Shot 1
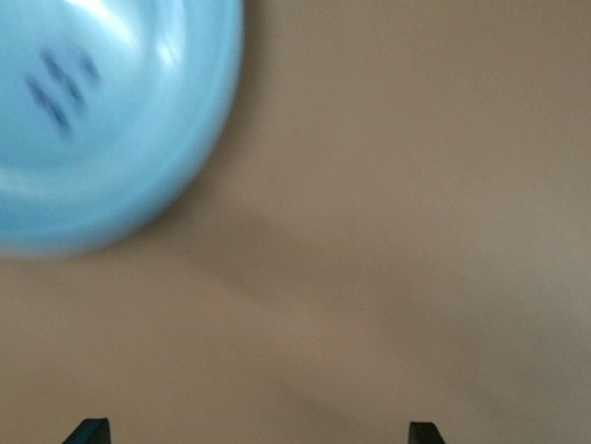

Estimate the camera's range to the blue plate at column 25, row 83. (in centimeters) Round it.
23
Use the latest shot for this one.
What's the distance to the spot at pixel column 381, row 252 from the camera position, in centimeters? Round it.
24
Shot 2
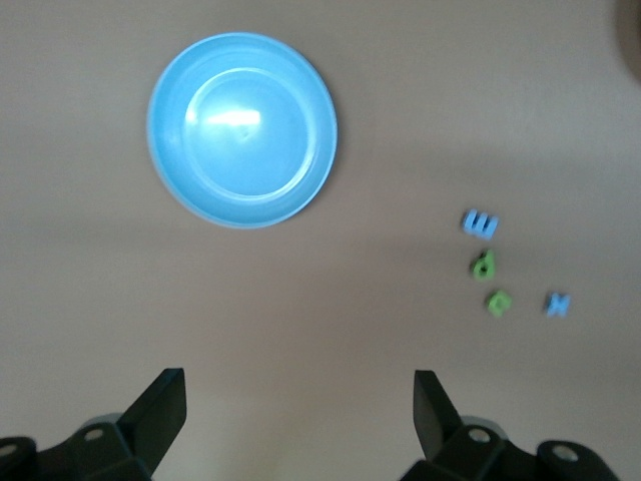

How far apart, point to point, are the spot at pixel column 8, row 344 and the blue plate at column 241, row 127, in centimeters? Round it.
43
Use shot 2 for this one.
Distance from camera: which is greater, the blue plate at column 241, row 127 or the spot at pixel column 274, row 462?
spot at pixel column 274, row 462
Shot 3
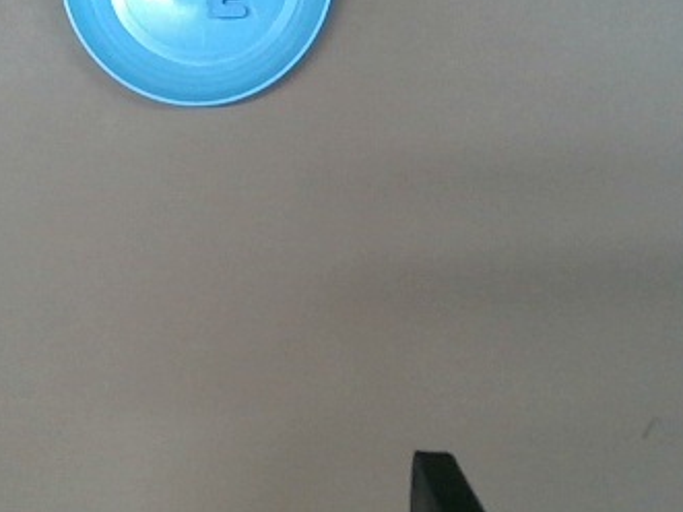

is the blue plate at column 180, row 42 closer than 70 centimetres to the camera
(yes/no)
Yes.
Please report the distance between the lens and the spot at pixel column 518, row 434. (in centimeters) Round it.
68
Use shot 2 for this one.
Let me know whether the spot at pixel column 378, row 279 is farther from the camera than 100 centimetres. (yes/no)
No.
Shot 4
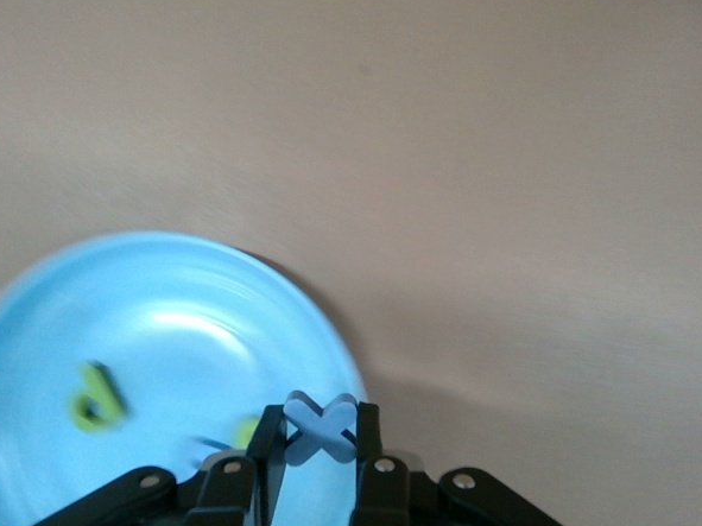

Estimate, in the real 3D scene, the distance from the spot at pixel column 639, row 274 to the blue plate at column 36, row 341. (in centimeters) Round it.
31
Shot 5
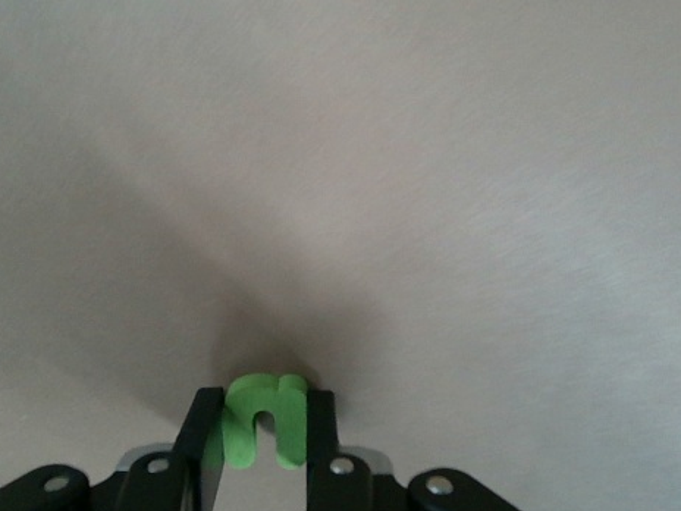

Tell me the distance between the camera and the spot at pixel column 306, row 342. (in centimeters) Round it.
16
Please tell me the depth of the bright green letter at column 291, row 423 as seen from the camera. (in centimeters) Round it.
15
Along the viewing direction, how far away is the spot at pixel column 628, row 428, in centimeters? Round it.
17
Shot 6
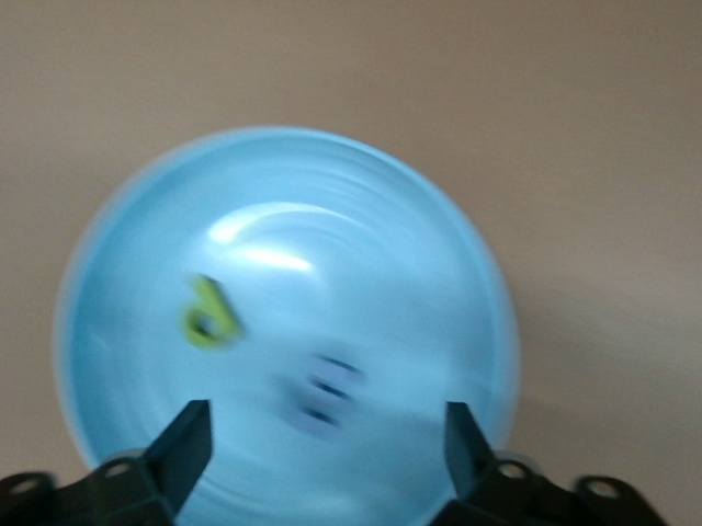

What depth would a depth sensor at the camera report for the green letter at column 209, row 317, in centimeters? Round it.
20
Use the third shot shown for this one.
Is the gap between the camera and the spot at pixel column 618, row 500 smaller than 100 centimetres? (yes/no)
Yes.
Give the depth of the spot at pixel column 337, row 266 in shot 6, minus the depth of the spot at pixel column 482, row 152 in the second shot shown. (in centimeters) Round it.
-23
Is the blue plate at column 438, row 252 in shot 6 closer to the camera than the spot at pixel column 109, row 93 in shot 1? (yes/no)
Yes.
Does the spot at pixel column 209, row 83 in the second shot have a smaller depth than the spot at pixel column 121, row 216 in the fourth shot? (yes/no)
No.
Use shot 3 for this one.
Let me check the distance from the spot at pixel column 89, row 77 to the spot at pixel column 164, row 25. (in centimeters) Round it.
7
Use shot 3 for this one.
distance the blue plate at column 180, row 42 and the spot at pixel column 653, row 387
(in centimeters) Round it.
46
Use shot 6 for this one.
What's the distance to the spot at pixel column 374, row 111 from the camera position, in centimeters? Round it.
21
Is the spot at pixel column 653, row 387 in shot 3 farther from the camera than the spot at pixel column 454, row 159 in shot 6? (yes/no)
Yes.
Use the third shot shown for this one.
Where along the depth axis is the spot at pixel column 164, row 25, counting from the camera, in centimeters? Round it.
57
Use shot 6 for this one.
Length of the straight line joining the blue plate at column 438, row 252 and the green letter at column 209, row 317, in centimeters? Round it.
11
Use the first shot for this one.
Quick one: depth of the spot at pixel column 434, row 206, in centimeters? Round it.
24
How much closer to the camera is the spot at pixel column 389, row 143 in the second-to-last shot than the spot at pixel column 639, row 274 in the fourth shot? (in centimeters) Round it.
9
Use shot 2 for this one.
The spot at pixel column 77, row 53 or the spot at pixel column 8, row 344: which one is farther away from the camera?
spot at pixel column 8, row 344
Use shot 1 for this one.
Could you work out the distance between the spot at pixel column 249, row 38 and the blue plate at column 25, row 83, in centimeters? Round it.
10
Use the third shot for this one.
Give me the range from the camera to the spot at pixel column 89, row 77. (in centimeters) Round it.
58
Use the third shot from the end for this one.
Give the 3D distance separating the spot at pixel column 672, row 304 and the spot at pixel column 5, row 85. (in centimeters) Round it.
37
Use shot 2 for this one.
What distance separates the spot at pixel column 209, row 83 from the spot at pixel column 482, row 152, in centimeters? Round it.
31
